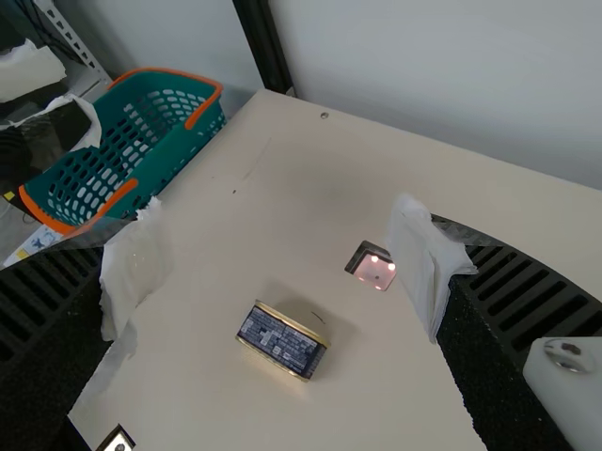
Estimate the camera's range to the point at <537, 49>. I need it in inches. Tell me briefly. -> Looking through the camera, the point at <537, 49> is about 16.3 inches away.
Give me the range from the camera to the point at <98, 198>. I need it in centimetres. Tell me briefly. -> The distance between the lens and the point at <98, 198> is 78.0 centimetres.
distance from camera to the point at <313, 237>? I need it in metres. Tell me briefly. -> Measured from the camera, the point at <313, 237> is 0.519 metres away.
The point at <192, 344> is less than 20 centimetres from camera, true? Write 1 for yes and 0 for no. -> 0
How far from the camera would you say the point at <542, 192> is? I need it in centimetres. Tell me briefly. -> The depth of the point at <542, 192> is 47.0 centimetres.
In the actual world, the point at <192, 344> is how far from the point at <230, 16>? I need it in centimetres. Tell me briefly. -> distance from the point at <192, 344> to the point at <230, 16> is roughly 59.1 centimetres
